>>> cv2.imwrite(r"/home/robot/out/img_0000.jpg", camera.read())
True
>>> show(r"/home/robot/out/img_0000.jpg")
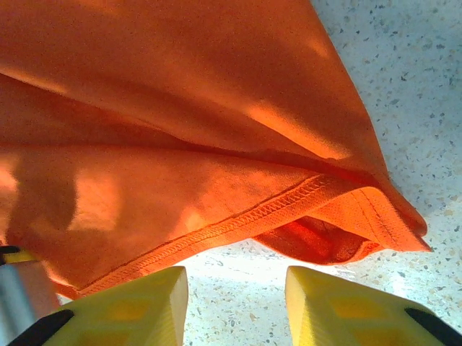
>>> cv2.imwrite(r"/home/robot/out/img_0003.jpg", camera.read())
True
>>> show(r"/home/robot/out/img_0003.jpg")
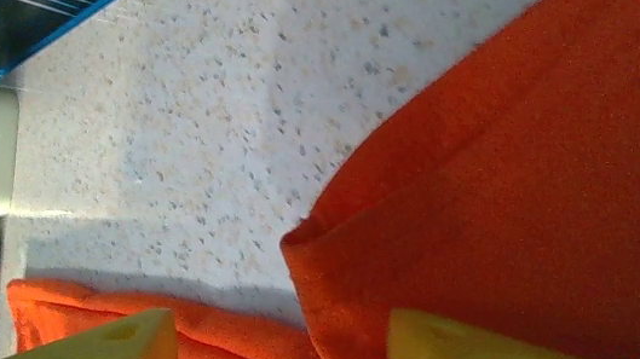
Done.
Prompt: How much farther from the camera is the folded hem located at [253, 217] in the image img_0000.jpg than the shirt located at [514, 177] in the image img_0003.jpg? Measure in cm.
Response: 6.9

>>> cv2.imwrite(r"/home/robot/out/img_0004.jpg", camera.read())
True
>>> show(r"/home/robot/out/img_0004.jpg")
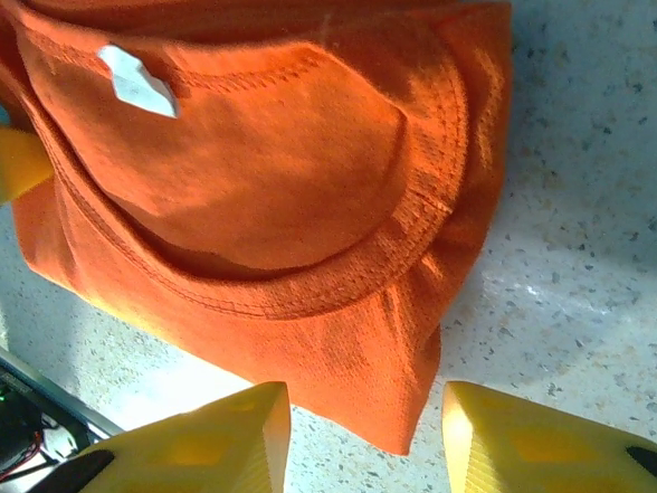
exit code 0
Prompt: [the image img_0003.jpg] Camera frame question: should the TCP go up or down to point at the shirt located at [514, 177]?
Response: up

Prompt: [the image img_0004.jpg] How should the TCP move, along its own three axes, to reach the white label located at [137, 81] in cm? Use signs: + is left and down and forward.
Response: (+6.2, -5.9, +5.7)

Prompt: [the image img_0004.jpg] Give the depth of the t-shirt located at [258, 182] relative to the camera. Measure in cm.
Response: 12.1

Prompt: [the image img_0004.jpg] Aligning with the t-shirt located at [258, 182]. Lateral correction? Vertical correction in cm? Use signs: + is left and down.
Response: (+2.9, -3.3)

